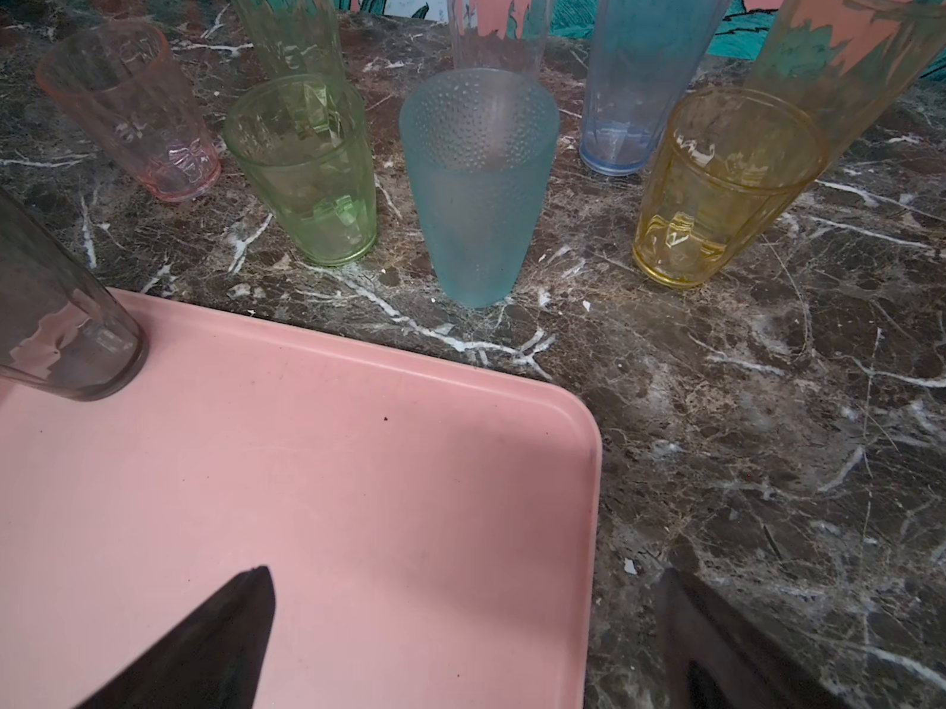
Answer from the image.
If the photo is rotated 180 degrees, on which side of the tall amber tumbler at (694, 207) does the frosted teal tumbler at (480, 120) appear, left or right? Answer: right
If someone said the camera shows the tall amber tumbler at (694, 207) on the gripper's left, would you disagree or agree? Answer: disagree
